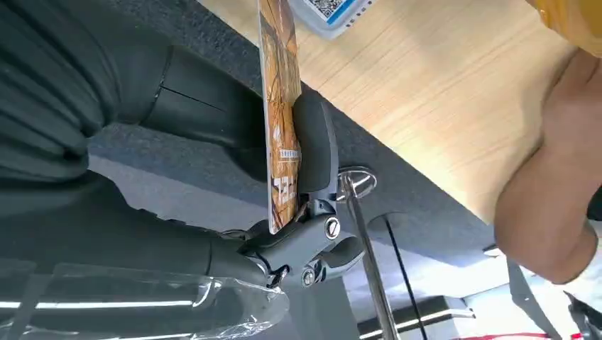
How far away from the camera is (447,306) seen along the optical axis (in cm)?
513.4

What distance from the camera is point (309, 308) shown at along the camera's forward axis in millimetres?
1071

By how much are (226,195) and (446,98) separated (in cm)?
149.1

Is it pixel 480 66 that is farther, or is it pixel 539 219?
pixel 539 219

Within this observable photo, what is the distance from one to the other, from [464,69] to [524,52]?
0.047m

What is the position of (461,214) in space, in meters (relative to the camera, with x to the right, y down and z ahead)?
(1.280, 0.342, 2.454)

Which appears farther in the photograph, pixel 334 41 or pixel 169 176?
pixel 169 176

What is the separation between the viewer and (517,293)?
295.7 centimetres

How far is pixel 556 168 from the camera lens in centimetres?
31.3

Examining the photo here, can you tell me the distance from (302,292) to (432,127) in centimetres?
95.7

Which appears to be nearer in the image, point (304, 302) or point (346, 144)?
point (304, 302)

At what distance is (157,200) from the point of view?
155.3cm

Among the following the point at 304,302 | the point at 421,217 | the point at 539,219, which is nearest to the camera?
the point at 539,219

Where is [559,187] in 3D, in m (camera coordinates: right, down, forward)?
(0.277, 0.017, 0.328)

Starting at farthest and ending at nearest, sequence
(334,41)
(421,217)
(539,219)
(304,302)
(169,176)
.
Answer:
(421,217), (169,176), (304,302), (539,219), (334,41)

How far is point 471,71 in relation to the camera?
24.1 centimetres

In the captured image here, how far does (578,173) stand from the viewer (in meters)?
0.300

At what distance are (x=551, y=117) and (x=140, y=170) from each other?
1.430 meters

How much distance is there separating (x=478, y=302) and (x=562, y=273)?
6077 millimetres

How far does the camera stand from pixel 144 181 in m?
1.420

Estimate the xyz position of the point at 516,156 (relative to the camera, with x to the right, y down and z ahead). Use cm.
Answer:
(25.0, -1.7, 35.4)

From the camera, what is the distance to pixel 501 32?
21.8 centimetres

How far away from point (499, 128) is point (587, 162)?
8.0cm
